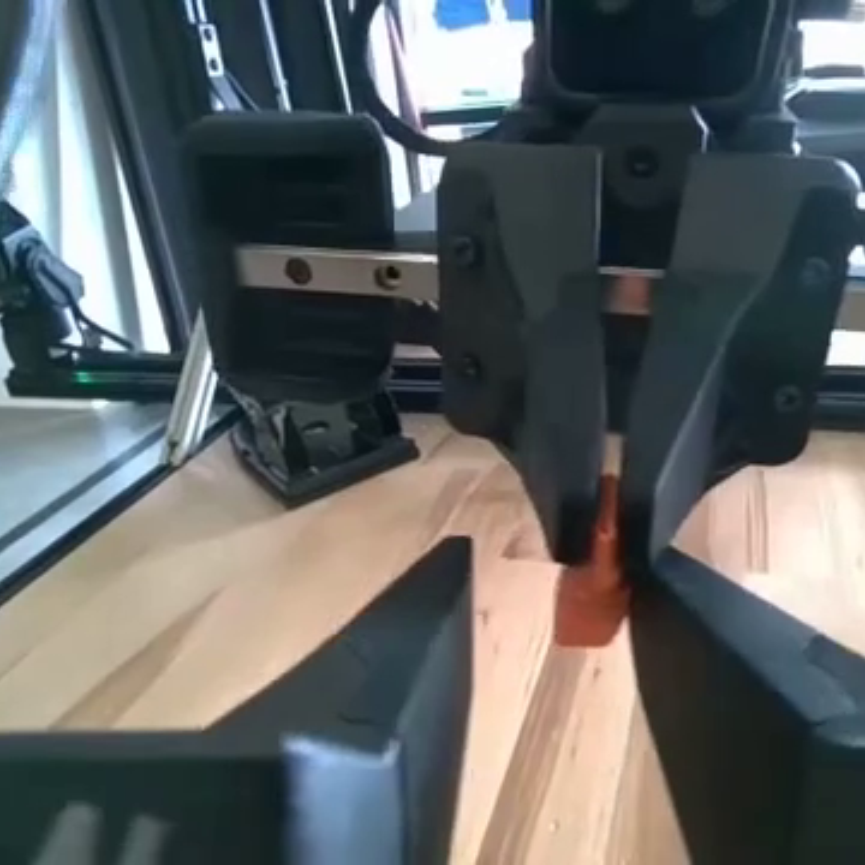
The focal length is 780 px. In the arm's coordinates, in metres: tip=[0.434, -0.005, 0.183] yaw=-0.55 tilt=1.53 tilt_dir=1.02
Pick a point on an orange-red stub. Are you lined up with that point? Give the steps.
Orange-red stub: at (592, 601)
Spot straight below the gripper: (561, 564)
Gap right in the image ≈ 0.004 m
Gap up in the image ≈ -0.006 m
Image right, in the arm's axes = (cos(yaw), sin(yaw)) = (cos(-0.55), sin(-0.55)) = (0.853, -0.523)
Image up, in the arm's axes = (-sin(yaw), cos(yaw)) = (0.523, 0.853)
Move = gap right · image right + gap up · image up = 0.004 · (0.853, -0.523) + (-0.006) · (0.523, 0.853) = (0.000, -0.007) m
Goal = tip + move = (0.434, -0.005) + (0.000, -0.007) = (0.434, -0.012) m
Distance to move = √(0.000² + (-0.007)²) = 0.007 m
Lined up (within 0.02 m)? 0.007 < 0.02, so yes
